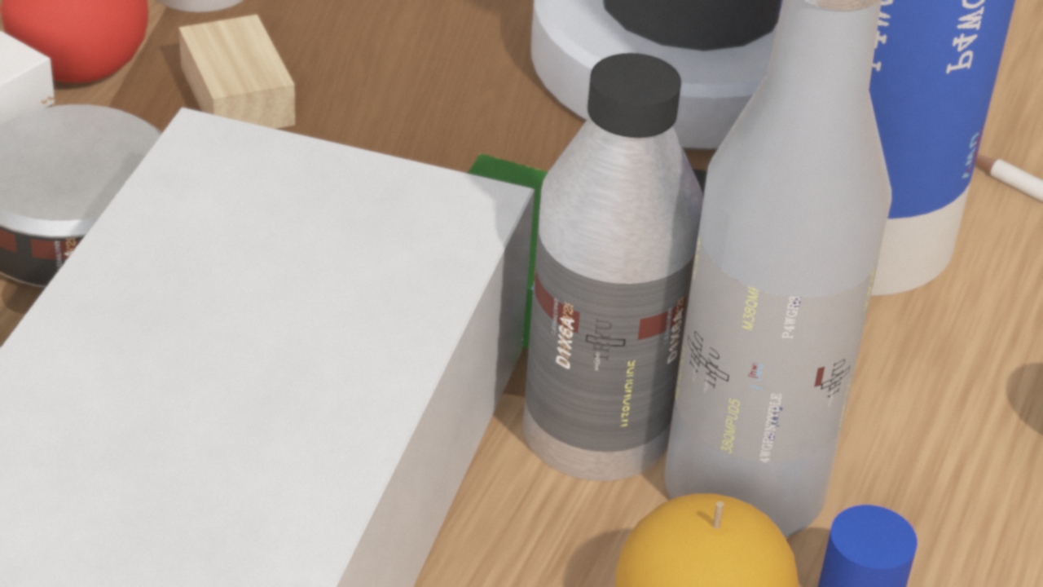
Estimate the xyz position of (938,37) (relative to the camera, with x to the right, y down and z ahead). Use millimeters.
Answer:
(154, -95, 771)

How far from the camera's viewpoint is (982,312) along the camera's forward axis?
84.8 cm

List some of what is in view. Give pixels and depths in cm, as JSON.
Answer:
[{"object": "can", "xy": [61, 181], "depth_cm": 82.2}, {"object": "bottle", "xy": [613, 278], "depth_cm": 70.0}]

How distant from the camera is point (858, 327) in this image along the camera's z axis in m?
0.69

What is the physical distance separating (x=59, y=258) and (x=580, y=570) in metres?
0.24

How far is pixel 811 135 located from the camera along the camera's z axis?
64.3cm

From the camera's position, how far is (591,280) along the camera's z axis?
703 mm

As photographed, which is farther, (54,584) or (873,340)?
(873,340)

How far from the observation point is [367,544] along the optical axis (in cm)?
63.8

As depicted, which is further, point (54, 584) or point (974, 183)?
point (974, 183)

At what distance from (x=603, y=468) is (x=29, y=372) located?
0.691 ft

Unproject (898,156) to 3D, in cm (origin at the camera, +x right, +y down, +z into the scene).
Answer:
(14.6, -5.3, 80.6)

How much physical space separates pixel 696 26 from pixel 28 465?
1.283 feet

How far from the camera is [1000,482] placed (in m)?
0.78

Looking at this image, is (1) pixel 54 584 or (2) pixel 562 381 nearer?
(1) pixel 54 584

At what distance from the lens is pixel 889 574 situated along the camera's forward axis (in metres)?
0.70

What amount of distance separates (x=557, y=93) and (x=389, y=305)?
25.5cm

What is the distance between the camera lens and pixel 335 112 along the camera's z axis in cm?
92.7
